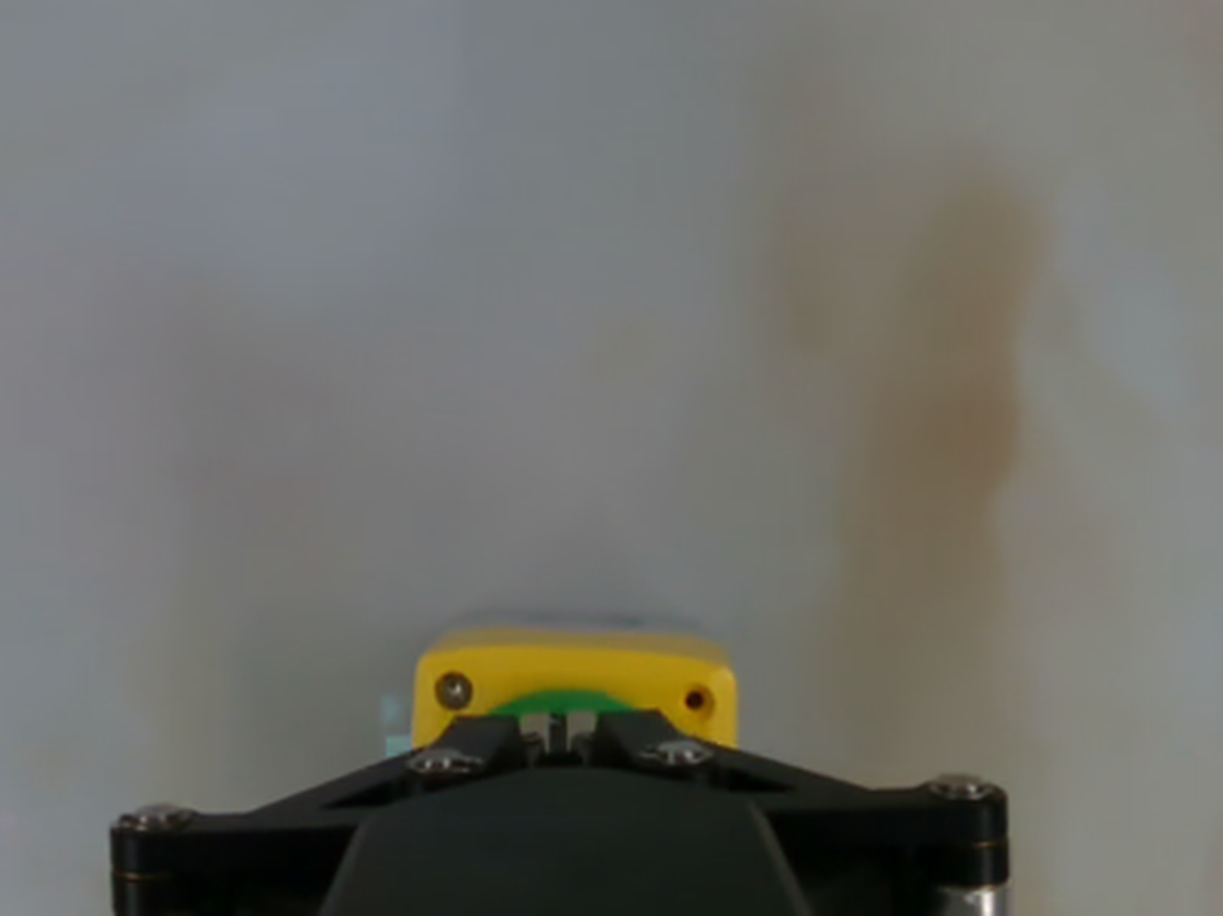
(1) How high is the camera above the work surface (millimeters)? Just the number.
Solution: 355
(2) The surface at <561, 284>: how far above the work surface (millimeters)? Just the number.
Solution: 0
